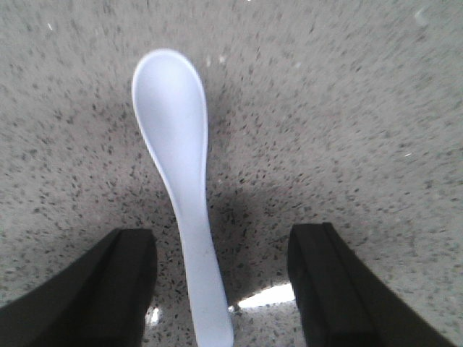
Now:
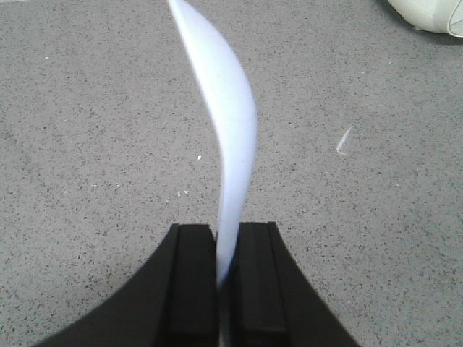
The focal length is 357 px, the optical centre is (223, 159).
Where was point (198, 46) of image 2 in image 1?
moved
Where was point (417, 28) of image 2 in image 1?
out of view
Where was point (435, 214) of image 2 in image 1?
out of view
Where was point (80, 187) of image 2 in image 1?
[28, 28]
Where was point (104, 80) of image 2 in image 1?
out of view
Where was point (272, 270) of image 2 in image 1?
on the gripper
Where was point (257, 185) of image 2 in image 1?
[349, 58]
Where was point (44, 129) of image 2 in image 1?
out of view
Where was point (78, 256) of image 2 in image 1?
[24, 155]
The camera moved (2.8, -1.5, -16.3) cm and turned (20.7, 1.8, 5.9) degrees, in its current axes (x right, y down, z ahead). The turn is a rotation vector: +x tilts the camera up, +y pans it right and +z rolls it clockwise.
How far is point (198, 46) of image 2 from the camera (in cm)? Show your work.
Match in image 1: it moved, so can't triangulate
Depth by eye ≈ 9.4 cm
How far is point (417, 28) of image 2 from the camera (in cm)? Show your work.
Match in image 1: out of view, so can't triangulate
Depth by eye ≈ 54.7 cm
